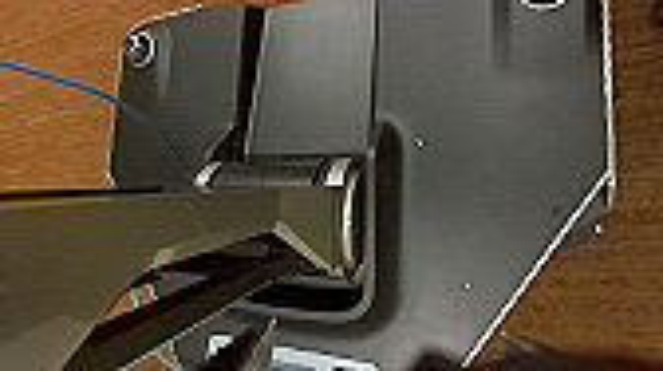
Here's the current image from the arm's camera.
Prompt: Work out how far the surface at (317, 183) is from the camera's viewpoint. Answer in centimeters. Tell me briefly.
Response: It's about 32.8 centimeters away.

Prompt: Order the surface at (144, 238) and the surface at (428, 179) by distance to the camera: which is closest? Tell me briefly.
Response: Should be the surface at (144, 238).

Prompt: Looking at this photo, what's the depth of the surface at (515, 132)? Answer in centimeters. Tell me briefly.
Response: The camera is 36.6 centimeters from the surface at (515, 132).

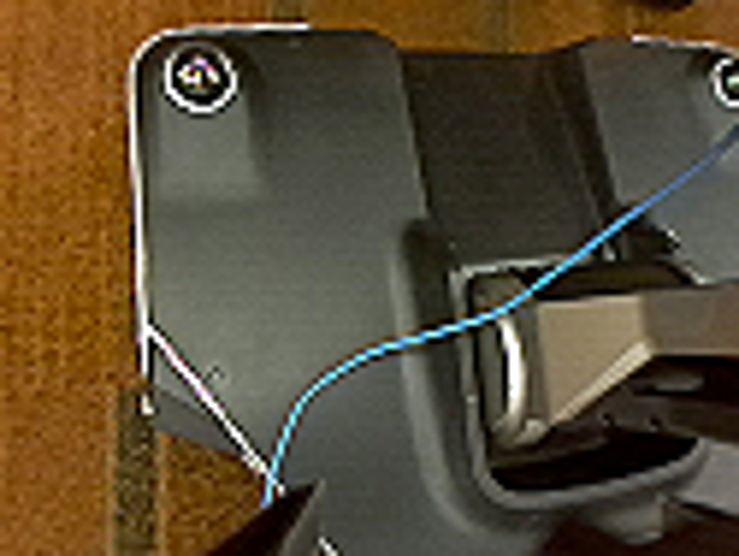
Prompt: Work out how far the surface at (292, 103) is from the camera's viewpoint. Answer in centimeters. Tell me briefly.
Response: It's about 44.4 centimeters away.

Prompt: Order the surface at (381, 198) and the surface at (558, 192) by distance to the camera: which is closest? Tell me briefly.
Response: Should be the surface at (381, 198).

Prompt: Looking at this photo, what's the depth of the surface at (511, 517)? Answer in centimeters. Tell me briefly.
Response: The camera is 39.1 centimeters from the surface at (511, 517).

